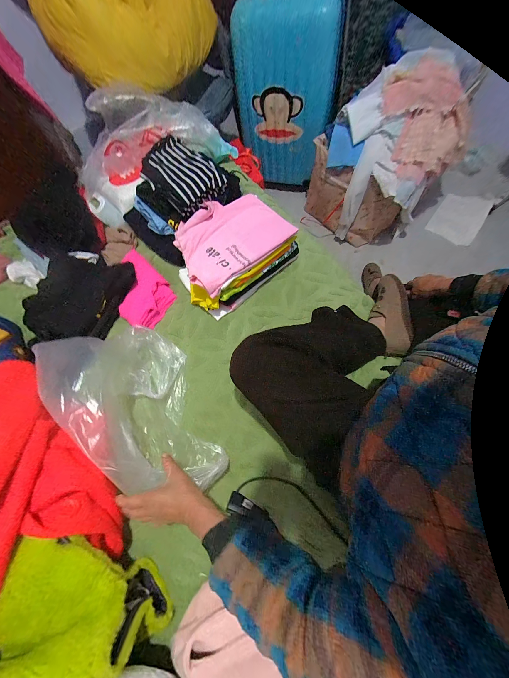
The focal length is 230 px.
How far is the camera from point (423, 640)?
0.124 meters

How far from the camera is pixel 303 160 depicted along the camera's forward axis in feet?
3.467

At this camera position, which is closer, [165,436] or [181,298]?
[165,436]

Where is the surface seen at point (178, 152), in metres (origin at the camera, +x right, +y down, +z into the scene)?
(-0.206, -0.503, 0.608)

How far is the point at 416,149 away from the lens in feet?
2.534

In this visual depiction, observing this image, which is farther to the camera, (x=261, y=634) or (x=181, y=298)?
(x=181, y=298)

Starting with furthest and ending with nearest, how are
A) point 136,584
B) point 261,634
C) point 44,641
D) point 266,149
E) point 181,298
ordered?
point 266,149, point 181,298, point 136,584, point 44,641, point 261,634

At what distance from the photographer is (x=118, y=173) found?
71.6 centimetres

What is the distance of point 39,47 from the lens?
3.202 feet

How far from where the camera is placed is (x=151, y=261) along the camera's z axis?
27.03 inches

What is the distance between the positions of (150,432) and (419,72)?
131.8 centimetres

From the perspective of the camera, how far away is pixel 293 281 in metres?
0.631

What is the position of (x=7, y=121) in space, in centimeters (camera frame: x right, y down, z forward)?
(-70.7, -62.4, 64.6)

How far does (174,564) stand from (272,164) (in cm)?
154.7

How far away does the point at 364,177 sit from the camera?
2.811 feet

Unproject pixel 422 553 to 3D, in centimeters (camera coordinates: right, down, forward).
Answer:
(10.5, 13.5, 14.2)

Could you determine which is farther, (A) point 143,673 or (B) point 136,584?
(B) point 136,584

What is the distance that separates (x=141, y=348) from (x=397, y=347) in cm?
62.3

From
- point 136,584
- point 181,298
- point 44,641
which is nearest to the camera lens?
point 44,641

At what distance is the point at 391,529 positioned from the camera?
0.160 meters

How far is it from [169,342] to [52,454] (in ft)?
1.015

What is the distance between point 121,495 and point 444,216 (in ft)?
5.212

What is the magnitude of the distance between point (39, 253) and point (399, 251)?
1473mm
